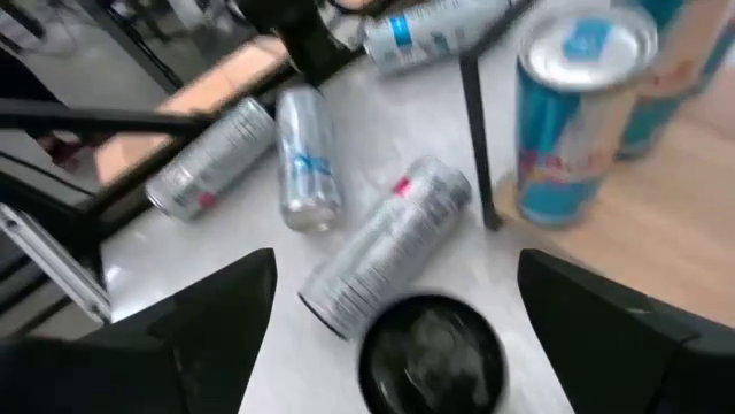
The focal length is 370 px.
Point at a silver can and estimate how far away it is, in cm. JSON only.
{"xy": [310, 191], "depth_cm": 32.8}
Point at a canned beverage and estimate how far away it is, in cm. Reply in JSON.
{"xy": [588, 51], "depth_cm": 15.7}
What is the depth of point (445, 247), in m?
0.327
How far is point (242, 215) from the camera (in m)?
0.420
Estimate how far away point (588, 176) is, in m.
0.198
